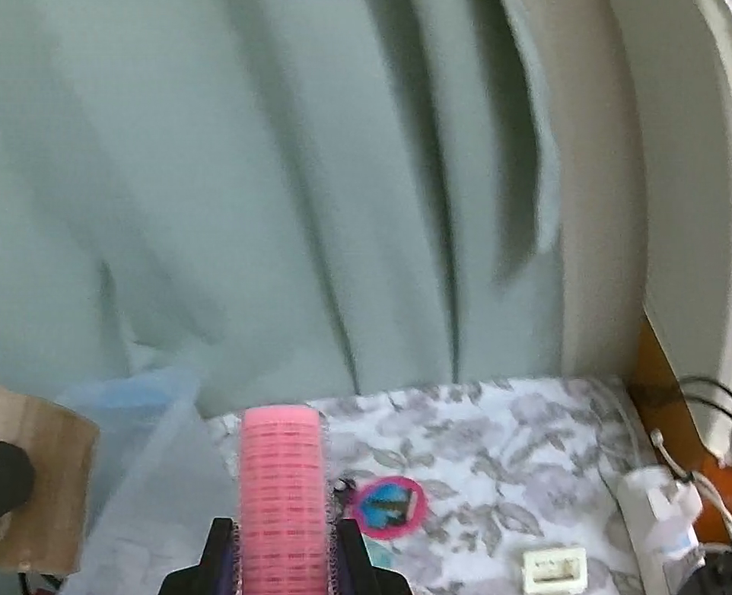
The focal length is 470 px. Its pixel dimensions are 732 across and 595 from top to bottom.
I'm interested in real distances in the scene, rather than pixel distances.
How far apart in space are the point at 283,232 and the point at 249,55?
0.183 meters

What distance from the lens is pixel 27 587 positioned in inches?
11.30

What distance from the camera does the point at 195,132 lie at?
1.292 ft

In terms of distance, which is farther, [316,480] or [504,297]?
[504,297]

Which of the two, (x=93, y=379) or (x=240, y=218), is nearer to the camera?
(x=240, y=218)

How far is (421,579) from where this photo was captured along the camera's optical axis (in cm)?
32.7

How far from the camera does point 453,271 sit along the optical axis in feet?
1.452

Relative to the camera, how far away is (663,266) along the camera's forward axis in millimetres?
351

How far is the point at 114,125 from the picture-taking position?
0.360 meters

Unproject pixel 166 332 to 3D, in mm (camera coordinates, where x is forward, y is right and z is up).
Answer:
(525, -238, -37)

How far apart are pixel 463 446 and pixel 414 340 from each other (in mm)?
119

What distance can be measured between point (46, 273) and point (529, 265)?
51.2 centimetres

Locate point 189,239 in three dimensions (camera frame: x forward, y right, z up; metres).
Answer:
(0.431, -0.167, 0.062)

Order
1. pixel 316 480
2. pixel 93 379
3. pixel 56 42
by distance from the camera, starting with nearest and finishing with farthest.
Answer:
1. pixel 316 480
2. pixel 56 42
3. pixel 93 379

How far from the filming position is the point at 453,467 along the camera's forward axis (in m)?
0.427

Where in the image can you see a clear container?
(134, 482)

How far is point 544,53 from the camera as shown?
0.329 m

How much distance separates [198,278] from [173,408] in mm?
153
